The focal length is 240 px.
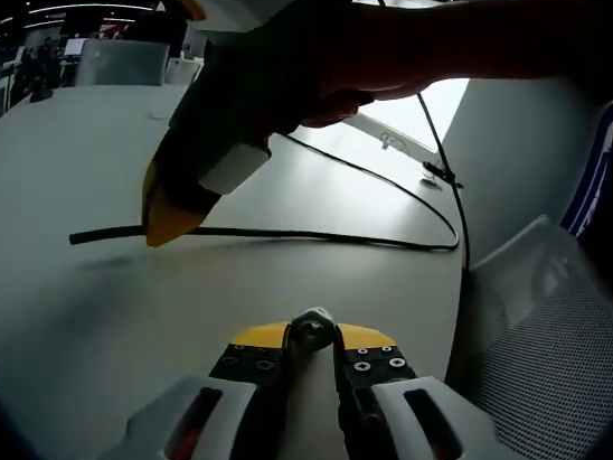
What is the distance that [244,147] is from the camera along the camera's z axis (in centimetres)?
8.9

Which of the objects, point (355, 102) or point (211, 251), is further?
point (211, 251)

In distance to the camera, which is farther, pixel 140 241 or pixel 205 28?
pixel 140 241

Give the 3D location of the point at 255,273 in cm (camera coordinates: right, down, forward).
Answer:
(-3.7, 3.2, 16.6)

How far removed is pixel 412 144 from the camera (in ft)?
7.17

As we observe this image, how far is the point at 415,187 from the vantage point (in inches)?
27.09

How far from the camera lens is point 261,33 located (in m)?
0.06

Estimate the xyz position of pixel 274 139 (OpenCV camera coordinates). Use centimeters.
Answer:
(-7.4, -20.8, 51.4)

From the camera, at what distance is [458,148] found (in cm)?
184.3

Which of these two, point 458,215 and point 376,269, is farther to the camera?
point 458,215

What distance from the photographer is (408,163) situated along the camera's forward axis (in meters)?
1.22

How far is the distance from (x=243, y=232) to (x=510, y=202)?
8.126 feet

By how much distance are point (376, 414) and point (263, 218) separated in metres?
0.20

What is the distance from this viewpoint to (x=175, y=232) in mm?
117

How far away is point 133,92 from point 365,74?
85.5 cm

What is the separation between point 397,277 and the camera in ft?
0.75

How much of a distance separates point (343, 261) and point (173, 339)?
16.1 cm
